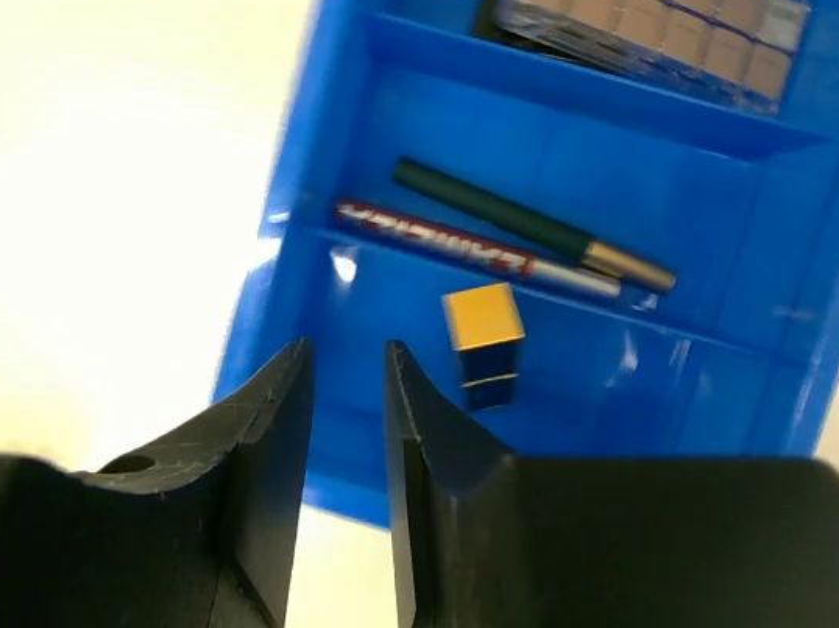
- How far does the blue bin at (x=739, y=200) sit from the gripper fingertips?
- About 21.7 cm
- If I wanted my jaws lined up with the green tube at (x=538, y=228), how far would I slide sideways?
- Right 7.9 cm
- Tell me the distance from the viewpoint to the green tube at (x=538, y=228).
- About 27.1 cm
